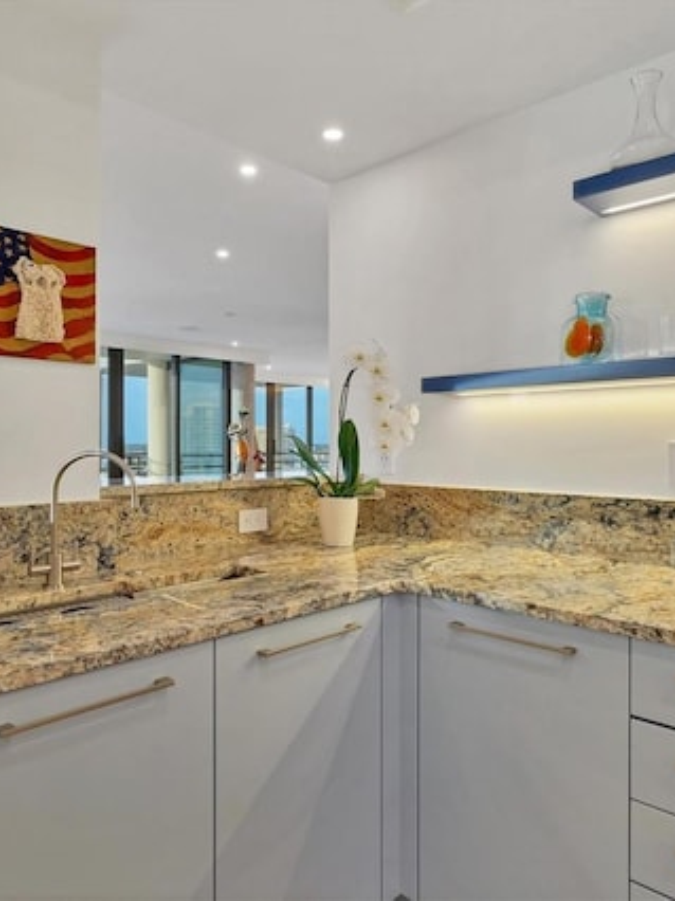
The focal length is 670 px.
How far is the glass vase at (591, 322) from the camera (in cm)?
192.4
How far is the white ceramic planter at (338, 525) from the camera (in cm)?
220.3
